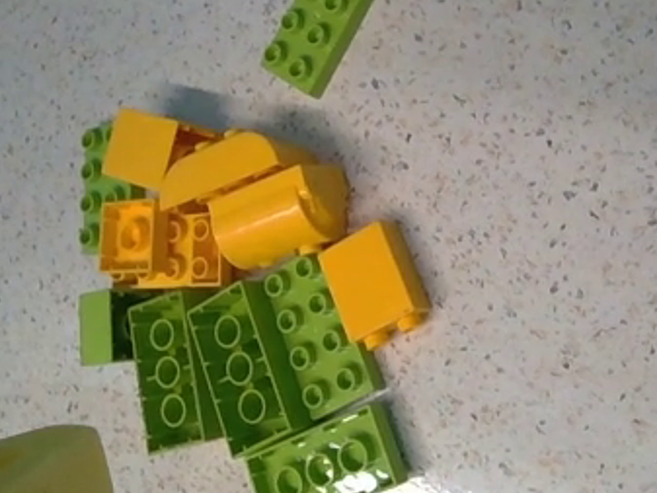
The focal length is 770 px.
The Euclidean distance from the orange located at (232, 211) to point (238, 273) measures 4cm.
distance from point (564, 369) to point (28, 484) is roughly 22cm
The z-distance from the camera to the orange located at (232, 211) is 31cm.
Point (28, 484) appears at a camera distance of 8cm.
The distance between the lens and point (351, 18) is 32cm.
For point (349, 176) versus point (562, 388), the deeper object is point (349, 176).
